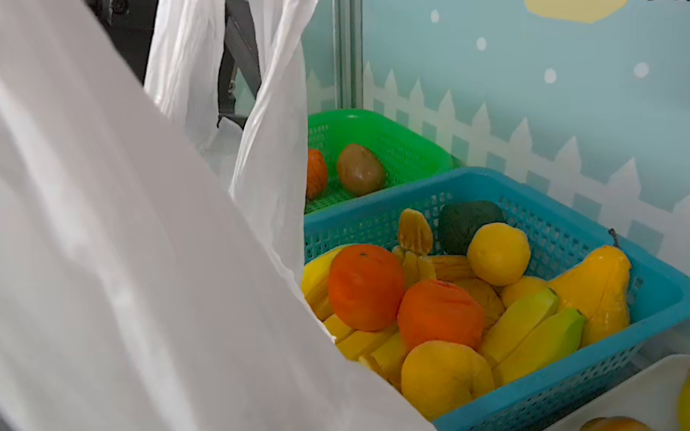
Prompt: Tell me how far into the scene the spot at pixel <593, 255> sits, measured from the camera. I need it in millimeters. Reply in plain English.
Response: About 475 millimeters.

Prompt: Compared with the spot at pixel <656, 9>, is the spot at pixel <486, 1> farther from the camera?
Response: Yep.

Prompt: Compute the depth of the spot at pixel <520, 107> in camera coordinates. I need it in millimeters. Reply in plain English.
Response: Estimated at 604 millimeters.

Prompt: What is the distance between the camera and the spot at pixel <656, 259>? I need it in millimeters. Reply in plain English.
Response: 475 millimeters or so.

